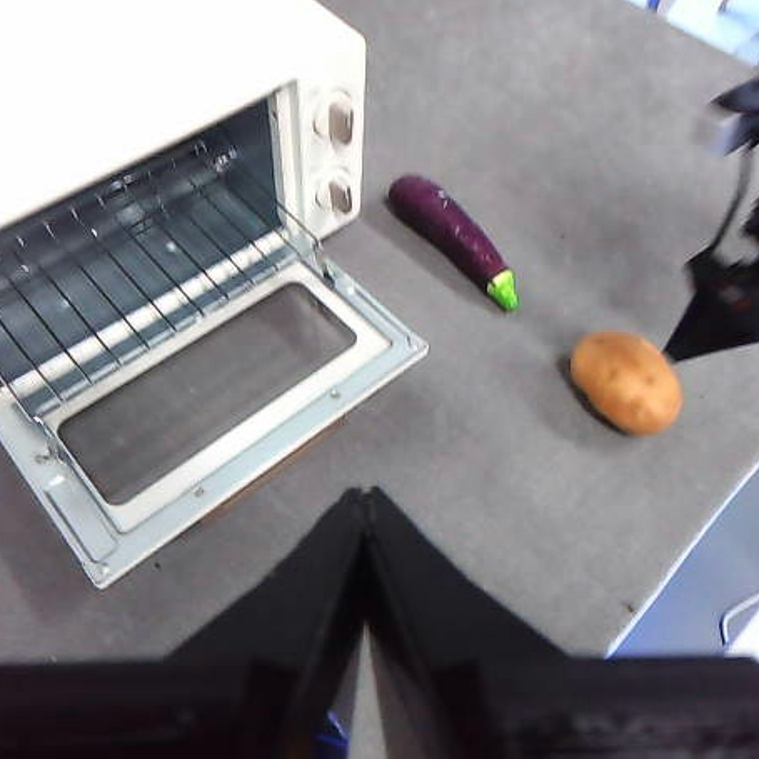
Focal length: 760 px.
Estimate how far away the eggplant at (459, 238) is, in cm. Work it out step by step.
Actual span ≈ 3.8 cm
Edge pixels: (446, 254), (475, 222)
Span in pixels = √((475 − 446)² + (254 − 222)²) = 43 px
Distance = focal length × actual span ÷ span in pixels = 760 × 3.8 ÷ 43 = 67.2 cm
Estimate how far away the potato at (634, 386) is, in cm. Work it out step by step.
Actual span ≈ 9.1 cm
Edge pixels: (585, 337), (671, 423)
Span in pixels = √((671 − 585)² + (423 − 337)²) = 122 px
Distance = focal length × actual span ÷ span in pixels = 760 × 9.1 ÷ 122 = 56.7 cm
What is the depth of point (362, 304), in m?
0.608
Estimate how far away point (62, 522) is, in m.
0.501
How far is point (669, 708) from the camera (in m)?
0.052
